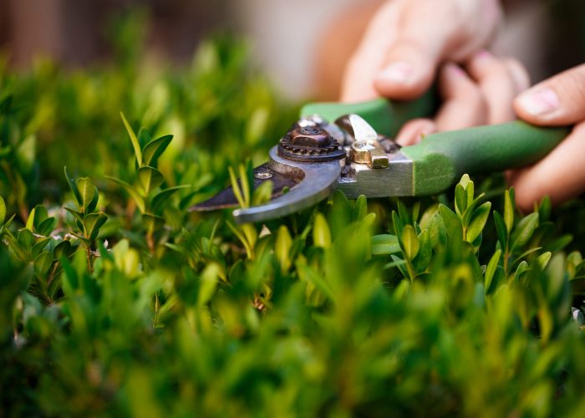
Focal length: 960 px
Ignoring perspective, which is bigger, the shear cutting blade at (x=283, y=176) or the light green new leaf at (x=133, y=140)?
the shear cutting blade
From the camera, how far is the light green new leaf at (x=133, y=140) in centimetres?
36.3 centimeters
